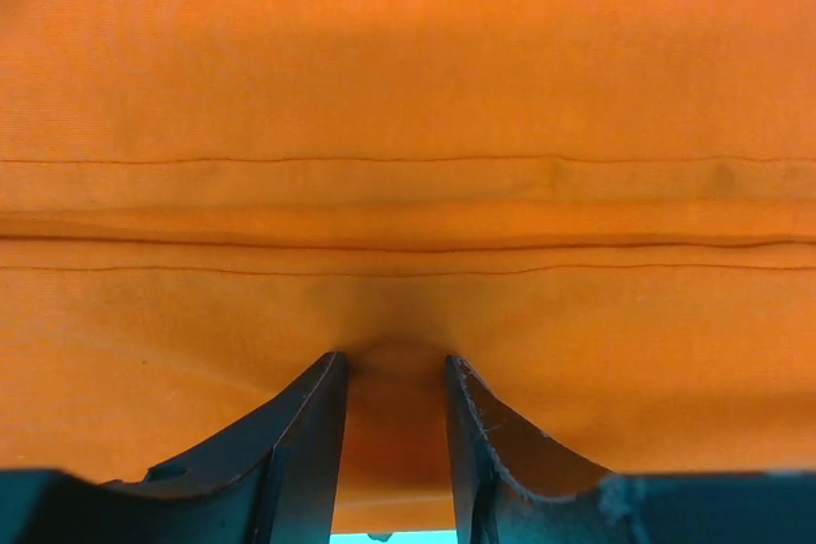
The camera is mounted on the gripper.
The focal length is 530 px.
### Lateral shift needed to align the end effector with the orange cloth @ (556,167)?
4.0 cm right

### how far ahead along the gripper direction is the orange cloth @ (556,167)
2.1 cm

